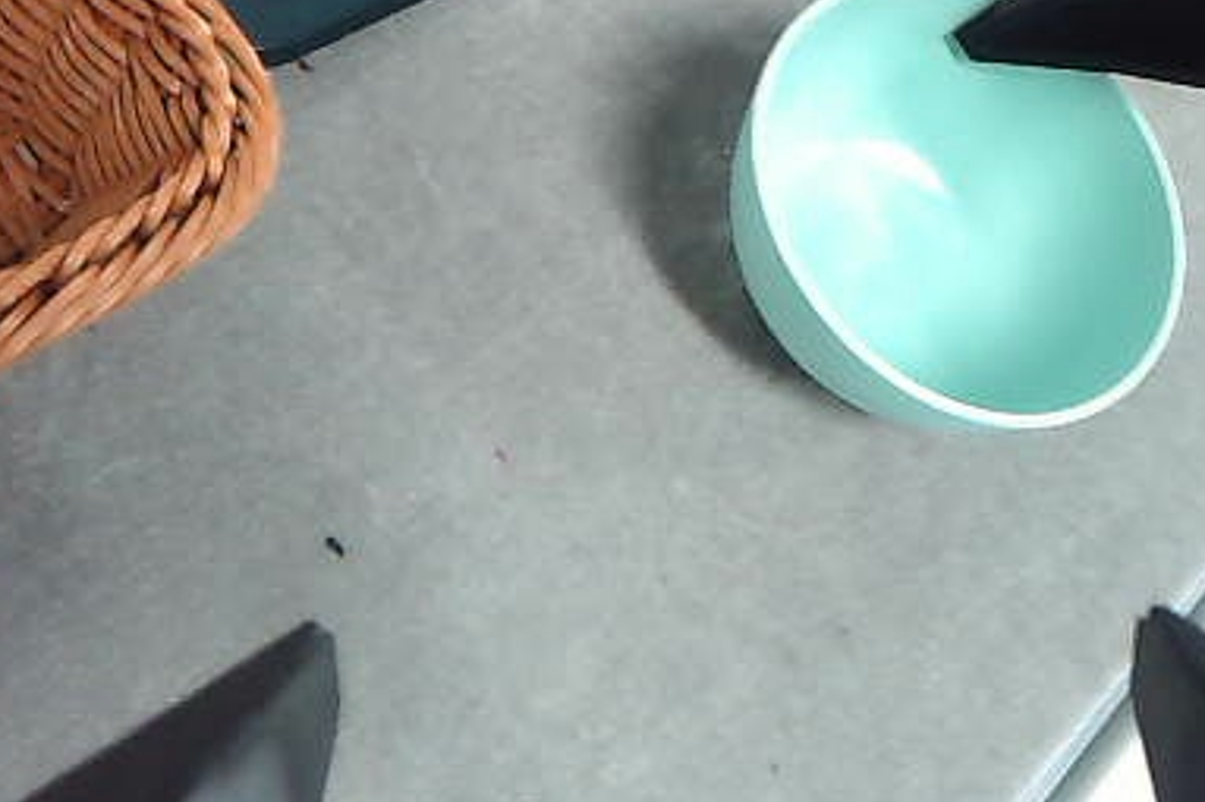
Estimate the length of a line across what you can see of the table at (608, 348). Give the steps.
Real size ≈ 25.3 cm
Opposite edges: (330, 49), (1020, 790)
Size in pixels = √((1020 − 330)² + (790 − 49)²) = 1013 px
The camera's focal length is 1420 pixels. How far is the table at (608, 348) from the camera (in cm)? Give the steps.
Depth = focal length × real size / size in pixels = 1420 × 25.3 / 1013 = 35.5 cm
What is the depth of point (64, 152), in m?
0.31
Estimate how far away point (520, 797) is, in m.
0.31
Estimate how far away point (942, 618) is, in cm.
36.5
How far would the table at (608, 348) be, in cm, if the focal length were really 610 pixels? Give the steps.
Depth = focal length × real size / size in pixels = 610 × 25.3 / 1013 = 15.2 cm
